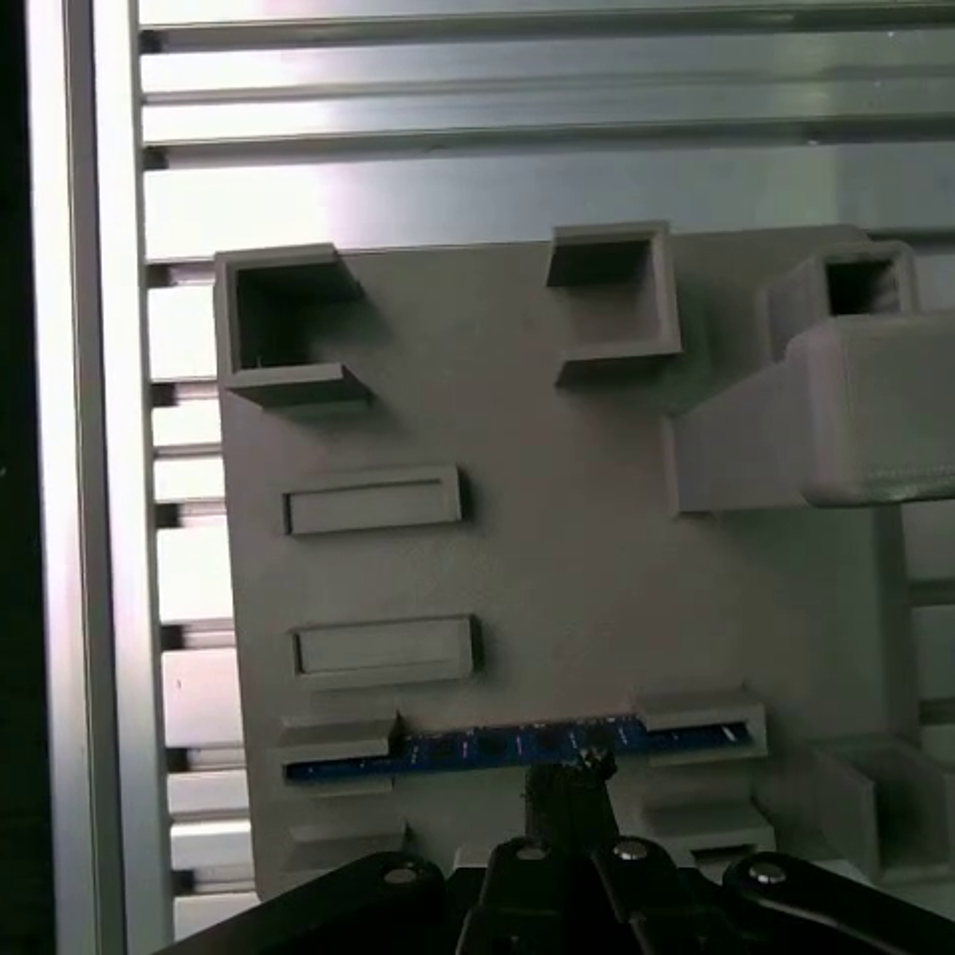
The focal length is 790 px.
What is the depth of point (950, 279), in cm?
26.8
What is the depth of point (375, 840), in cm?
24.5
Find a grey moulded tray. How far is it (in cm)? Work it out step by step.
Location: (512, 526)
Endpoints: (233, 563), (901, 549)
Size in the image = √((901 − 233)² + (563 − 549)²) = 668 px
Actual size ≈ 21.7 cm
Distance = focal length × actual size / size in the image = 790 × 21.7 / 668 = 25.7 cm
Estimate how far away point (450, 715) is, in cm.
25.1
